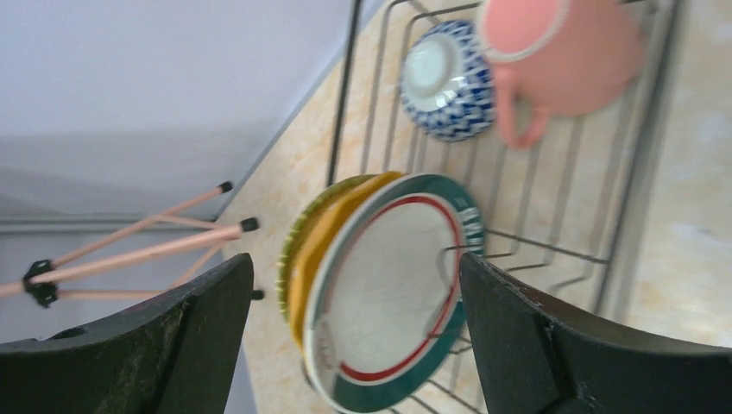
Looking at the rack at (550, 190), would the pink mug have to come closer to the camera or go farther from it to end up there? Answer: Farther
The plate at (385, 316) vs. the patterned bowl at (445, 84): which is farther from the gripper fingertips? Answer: The patterned bowl
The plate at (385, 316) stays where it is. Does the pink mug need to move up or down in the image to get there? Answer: Down
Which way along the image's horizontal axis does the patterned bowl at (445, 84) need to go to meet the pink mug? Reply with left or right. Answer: Right
